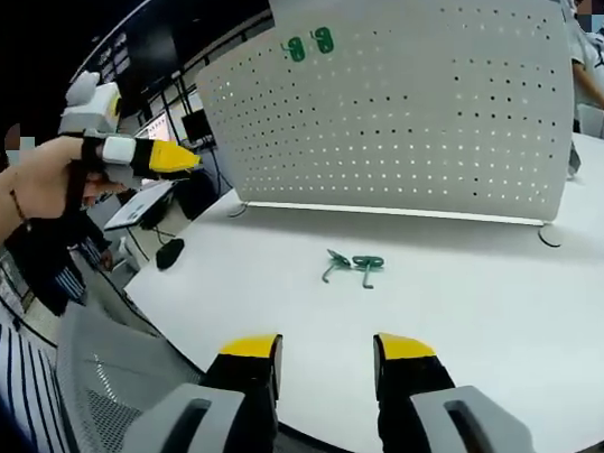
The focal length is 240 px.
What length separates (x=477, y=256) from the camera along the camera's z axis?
0.865 feet

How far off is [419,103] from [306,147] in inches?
8.54

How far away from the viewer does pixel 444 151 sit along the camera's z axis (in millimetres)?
292

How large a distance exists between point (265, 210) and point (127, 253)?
1.310 meters

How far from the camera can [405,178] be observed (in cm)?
35.5

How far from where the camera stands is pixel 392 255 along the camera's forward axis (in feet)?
1.072

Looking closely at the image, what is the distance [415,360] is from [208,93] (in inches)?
23.04

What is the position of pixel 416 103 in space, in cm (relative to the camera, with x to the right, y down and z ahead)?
(15.7, -17.4, 27.3)

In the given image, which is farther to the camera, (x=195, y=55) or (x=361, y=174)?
(x=195, y=55)

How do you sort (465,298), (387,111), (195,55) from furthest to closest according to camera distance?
(195,55)
(387,111)
(465,298)

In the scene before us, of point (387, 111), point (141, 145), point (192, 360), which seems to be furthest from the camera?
point (387, 111)

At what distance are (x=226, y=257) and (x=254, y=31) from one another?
13.581 ft

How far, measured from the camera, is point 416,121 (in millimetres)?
289

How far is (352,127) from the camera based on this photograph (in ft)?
1.147

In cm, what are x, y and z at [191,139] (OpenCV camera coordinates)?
(-142.2, -107.9, 261.8)

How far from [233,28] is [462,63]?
4.415 metres

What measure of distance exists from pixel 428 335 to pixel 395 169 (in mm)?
258

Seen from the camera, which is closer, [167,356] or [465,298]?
[465,298]

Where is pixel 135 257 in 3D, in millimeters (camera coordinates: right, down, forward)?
(-1161, 213, 1332)

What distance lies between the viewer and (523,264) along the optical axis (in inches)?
8.49

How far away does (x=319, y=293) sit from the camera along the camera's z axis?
31.2 centimetres

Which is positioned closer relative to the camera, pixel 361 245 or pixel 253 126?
pixel 361 245

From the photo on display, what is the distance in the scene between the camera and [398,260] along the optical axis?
1.030 ft
